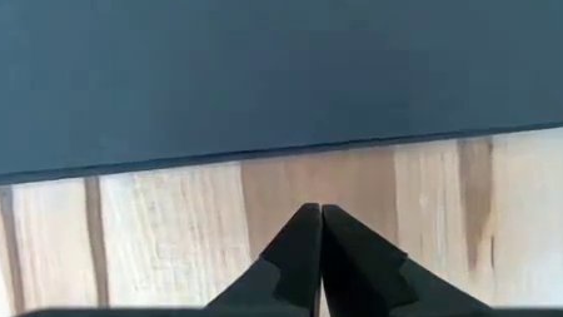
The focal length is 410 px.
(1) Which one is closer up, point x=300, y=288 or point x=205, y=102?
Solution: That would be point x=300, y=288.
(2) please estimate depth for point x=447, y=248
(in centimeters)
Solution: I'd estimate 11.5 cm.
(3) Which is nearer in depth, point x=511, y=38 or point x=19, y=199?
Solution: Point x=511, y=38.
(4) Point x=242, y=262 — depth (centimeters)?
Solution: Its depth is about 12.6 cm.
